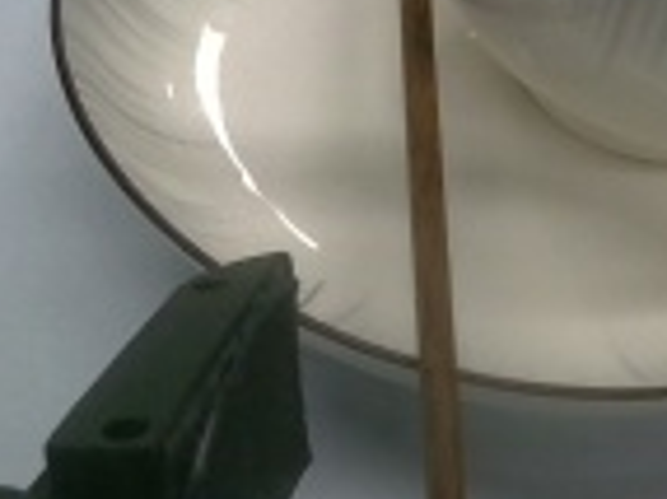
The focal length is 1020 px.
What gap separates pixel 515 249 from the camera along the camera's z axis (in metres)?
0.193

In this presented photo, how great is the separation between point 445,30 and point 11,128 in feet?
0.302

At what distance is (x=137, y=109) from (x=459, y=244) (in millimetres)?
64

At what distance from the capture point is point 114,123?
0.587ft

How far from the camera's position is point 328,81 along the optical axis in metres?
0.215

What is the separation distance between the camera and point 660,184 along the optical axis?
0.204m

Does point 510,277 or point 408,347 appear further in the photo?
point 510,277

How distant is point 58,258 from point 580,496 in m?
0.102

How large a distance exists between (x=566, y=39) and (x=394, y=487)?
0.080 metres

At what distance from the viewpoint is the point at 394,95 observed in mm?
214

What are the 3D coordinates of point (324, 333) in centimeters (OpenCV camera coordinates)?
(-0.1, 1.2, 14.8)

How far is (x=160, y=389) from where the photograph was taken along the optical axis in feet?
0.266

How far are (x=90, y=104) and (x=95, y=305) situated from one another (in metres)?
0.036

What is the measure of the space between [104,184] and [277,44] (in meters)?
0.048

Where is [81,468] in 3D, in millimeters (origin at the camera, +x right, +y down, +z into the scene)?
(-17, 15, 74)

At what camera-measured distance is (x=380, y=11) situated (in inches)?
9.09

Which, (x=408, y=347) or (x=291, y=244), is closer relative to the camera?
(x=408, y=347)

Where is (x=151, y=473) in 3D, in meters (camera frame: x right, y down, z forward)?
(-0.012, 0.016, 0.074)

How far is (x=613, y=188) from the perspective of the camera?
0.667ft

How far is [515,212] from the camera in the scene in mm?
199
